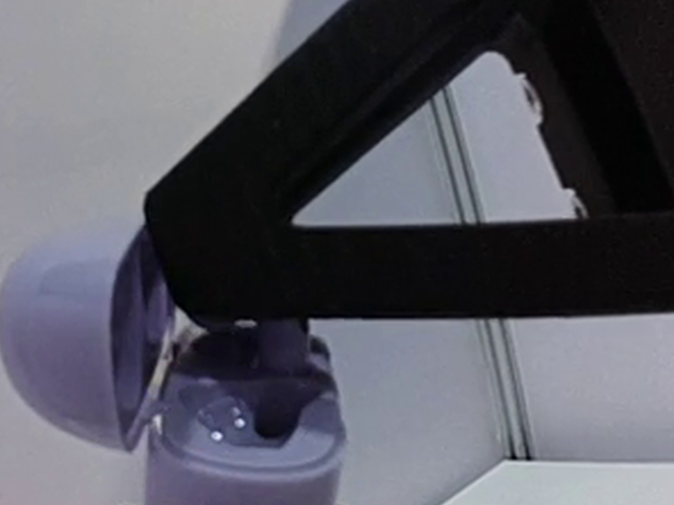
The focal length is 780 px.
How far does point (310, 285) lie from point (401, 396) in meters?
0.86

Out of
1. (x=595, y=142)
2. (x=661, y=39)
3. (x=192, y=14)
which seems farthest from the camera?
(x=192, y=14)

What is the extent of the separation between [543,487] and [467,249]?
89.0cm

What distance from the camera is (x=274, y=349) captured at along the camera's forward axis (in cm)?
8.6

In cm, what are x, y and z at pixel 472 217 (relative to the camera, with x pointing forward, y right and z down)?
(102.7, 18.1, -4.5)

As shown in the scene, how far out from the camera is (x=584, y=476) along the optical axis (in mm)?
881

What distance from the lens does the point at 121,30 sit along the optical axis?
710 mm

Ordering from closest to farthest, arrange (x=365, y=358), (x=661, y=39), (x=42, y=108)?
(x=661, y=39)
(x=42, y=108)
(x=365, y=358)

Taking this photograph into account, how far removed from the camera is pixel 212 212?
0.279 feet

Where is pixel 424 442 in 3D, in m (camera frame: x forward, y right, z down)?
(0.939, 0.110, 0.234)

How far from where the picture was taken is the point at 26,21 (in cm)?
64.1

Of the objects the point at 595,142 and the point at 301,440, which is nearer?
the point at 301,440

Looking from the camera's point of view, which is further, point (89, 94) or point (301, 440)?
point (89, 94)

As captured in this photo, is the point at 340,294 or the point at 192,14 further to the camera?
the point at 192,14

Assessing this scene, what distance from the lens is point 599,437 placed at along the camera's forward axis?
38.13 inches

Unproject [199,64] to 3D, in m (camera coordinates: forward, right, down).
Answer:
(0.772, -0.141, -0.193)

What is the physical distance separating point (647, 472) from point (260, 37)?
66.6 cm

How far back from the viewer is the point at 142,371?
0.08m

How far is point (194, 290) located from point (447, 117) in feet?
3.17

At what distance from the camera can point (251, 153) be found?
8.4 centimetres

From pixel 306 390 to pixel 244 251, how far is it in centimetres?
1.7

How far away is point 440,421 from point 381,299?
3.004 ft

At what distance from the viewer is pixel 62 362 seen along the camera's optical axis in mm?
72
